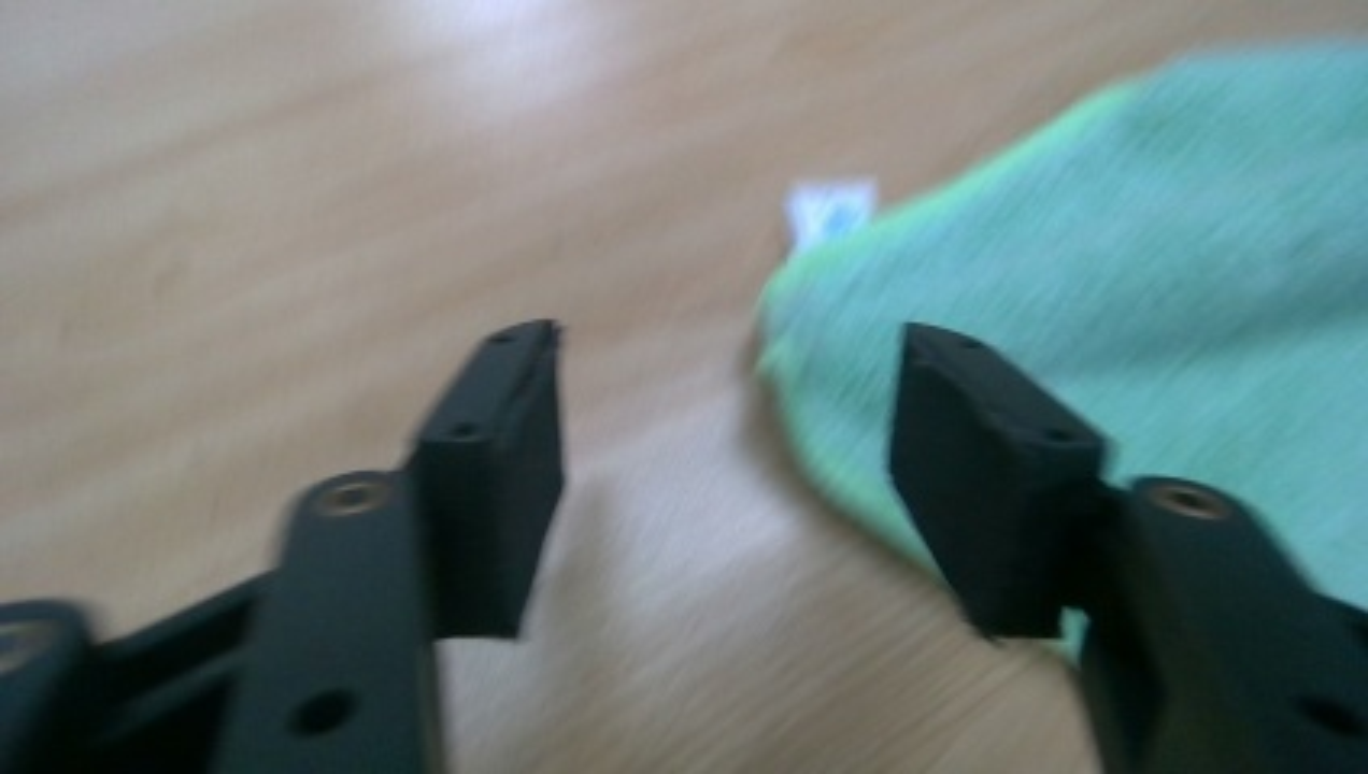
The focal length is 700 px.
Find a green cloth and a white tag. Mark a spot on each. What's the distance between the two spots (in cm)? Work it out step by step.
Green cloth: pixel (1185, 330), depth ≈ 11.9 cm
White tag: pixel (834, 204), depth ≈ 16.6 cm
Difference in the image plane ≈ 6.0 cm
Depth difference = 16.6 - 11.9 = 4.7 cm
Distance = √(difference in the image plane² + depth difference²) = √(6.0² + 4.7²) = 7.6 cm
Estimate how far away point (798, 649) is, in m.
0.123
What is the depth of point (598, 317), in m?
0.151
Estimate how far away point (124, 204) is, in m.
0.162
